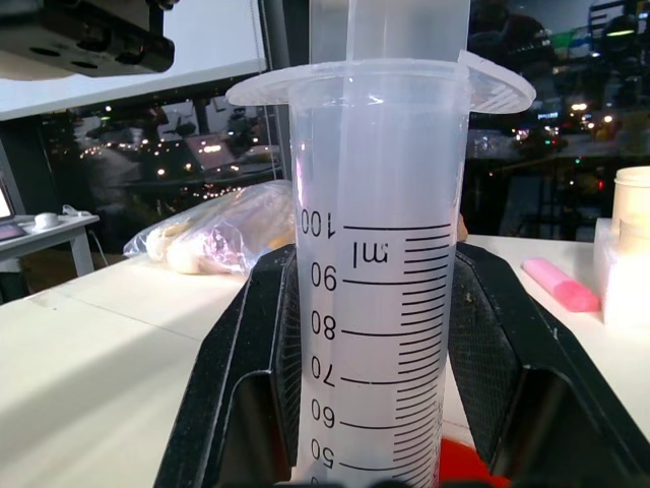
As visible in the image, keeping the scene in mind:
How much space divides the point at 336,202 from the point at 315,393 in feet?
0.13

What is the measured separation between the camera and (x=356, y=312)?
75mm

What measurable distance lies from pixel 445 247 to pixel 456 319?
1.6 centimetres

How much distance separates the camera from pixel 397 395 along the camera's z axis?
79mm

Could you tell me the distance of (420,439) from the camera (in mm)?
84

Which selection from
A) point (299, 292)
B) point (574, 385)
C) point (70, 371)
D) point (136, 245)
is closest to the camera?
point (574, 385)

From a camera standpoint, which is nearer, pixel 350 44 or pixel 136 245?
pixel 350 44

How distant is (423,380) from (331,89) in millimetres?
59

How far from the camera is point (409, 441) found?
0.08 metres

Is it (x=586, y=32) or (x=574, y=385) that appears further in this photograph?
(x=586, y=32)

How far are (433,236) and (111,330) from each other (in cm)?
46.5

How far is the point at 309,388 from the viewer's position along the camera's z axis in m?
0.08

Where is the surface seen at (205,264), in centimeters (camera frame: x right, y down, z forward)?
(-15.1, 2.8, 54.3)

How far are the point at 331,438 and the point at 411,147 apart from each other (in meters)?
0.06

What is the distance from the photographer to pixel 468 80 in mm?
71

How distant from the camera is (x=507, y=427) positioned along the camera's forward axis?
0.06 metres

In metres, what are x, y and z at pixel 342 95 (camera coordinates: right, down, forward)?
(0.005, -0.026, 0.070)

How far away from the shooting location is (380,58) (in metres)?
0.07

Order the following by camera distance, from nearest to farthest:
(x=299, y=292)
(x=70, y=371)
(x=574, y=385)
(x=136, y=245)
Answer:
(x=574, y=385), (x=299, y=292), (x=70, y=371), (x=136, y=245)

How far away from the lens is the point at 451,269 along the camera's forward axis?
0.08 meters

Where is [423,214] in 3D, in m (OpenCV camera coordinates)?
(0.019, -0.005, 0.071)

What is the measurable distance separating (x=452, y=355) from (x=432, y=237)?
2.9cm
